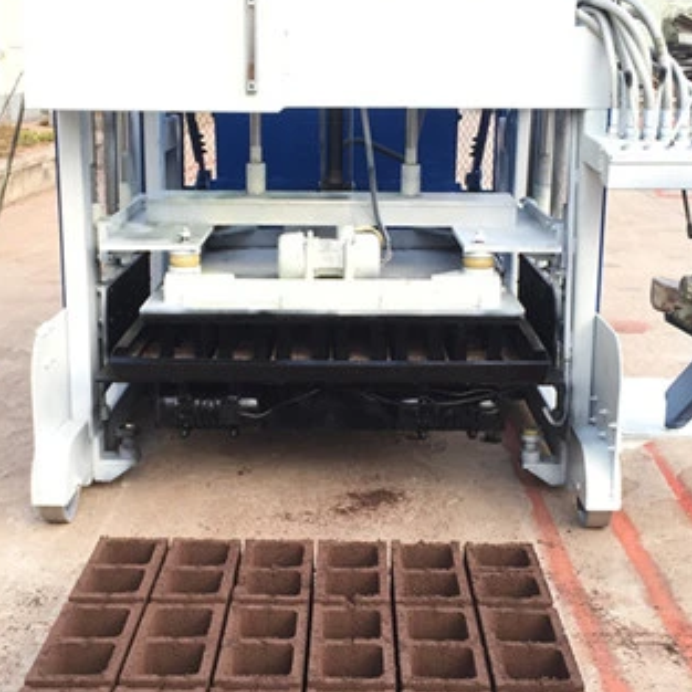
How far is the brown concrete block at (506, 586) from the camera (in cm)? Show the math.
Edge pixels: (473, 591), (548, 590)
True span: about 23.0 cm
Span in pixels = sqrt((548 - 473)^2 + (591 - 590)^2) = 75 px
Focal length: about 1190 px
Depth = focal length * true span / span in pixels = 1190 * 23.0 / 75 = 364.9 cm
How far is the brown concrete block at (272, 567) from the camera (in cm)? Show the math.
Edge pixels: (237, 571), (312, 571)
True span: about 23.4 cm
Span in pixels = 312 - 237 = 75 px
Depth = focal length * true span / span in pixels = 1190 * 23.4 / 75 = 371.3 cm
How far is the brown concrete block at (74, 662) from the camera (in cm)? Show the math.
Edge pixels: (33, 664), (120, 664)
True span: about 23.6 cm
Span in pixels = 120 - 33 = 87 px
Depth = focal length * true span / span in pixels = 1190 * 23.6 / 87 = 322.8 cm
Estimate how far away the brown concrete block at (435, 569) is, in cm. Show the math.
Edge pixels: (393, 572), (465, 572)
True span: about 22.5 cm
Span in pixels = 465 - 393 = 72 px
Depth = focal length * true span / span in pixels = 1190 * 22.5 / 72 = 371.9 cm
